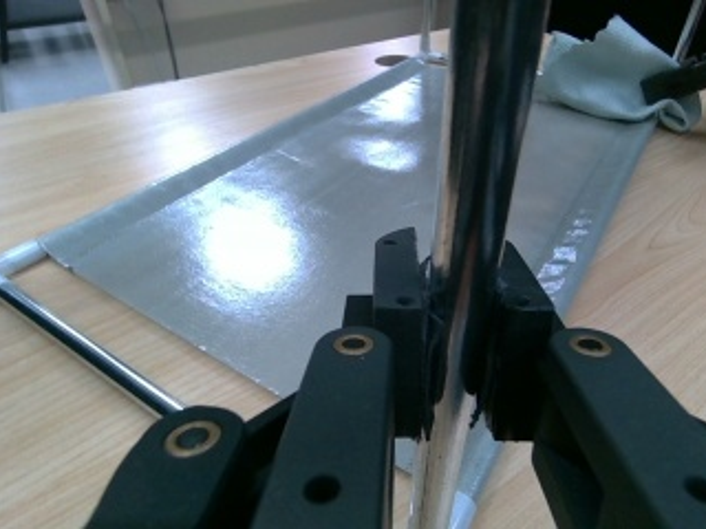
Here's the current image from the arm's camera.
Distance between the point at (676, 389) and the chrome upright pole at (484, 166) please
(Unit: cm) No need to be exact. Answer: 18 cm.
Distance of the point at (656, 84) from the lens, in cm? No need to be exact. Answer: 37 cm.
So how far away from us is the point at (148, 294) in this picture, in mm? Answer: 256 mm.
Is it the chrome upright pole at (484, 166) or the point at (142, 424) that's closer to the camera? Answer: The chrome upright pole at (484, 166).
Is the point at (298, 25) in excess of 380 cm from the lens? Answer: No.
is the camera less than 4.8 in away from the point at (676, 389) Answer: No.
